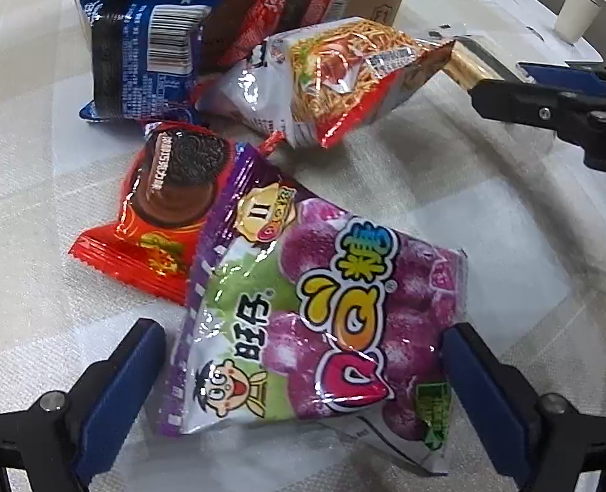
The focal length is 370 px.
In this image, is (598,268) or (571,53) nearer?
(598,268)

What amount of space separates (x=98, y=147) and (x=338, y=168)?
0.450 feet

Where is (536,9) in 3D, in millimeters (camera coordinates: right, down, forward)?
(807, -795, 905)

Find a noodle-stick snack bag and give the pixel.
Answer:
(338,77)

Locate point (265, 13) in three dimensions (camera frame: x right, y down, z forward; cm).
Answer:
(-2.1, -12.8, 17.8)

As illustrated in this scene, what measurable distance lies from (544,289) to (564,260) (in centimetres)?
3.2

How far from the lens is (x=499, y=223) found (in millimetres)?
190

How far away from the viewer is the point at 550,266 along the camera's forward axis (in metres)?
0.184

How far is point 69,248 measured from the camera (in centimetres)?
15.5

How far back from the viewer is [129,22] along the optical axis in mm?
140

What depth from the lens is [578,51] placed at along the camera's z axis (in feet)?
2.594

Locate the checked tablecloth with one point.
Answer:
(467, 217)

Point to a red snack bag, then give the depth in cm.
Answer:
[296,3], 17.7 cm

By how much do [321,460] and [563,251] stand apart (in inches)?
7.24

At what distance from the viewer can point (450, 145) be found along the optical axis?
211 millimetres

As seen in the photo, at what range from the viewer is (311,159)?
0.627 feet

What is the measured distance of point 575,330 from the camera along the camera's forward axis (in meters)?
0.166

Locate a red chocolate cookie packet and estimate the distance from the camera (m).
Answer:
[169, 210], 0.147 m

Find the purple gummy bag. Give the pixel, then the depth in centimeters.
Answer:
(314, 319), 13.3 centimeters

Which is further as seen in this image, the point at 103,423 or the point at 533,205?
the point at 533,205

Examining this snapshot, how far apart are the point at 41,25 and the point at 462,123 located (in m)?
0.378

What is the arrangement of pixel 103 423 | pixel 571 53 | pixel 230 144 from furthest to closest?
1. pixel 571 53
2. pixel 230 144
3. pixel 103 423

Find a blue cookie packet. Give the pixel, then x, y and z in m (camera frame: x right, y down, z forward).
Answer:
[149,45], at (-0.074, -0.095, 0.151)
